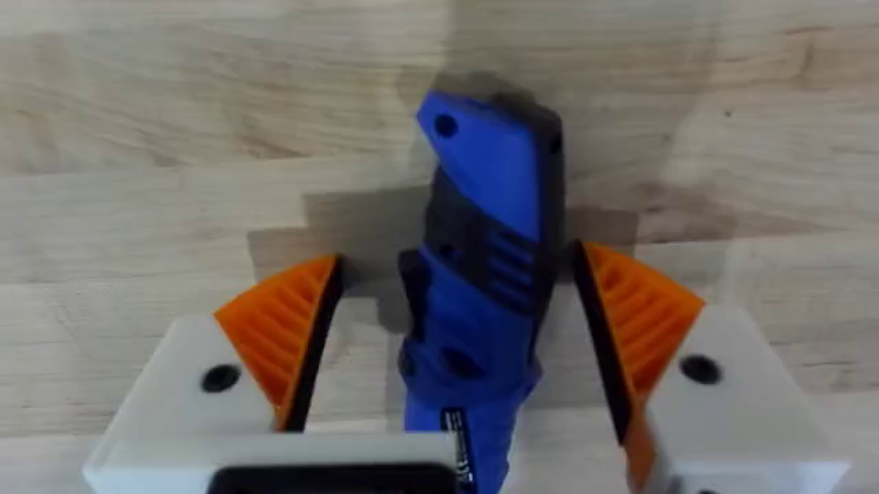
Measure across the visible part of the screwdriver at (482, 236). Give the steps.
Real span ≈ 11.9 cm
Edges: (460, 417), (500, 94)
Span in pixels = √((500 − 460)² + (417 − 94)²) = 325 px
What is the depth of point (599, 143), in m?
0.18
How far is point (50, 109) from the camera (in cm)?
17.2
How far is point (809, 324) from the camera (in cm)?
22.7
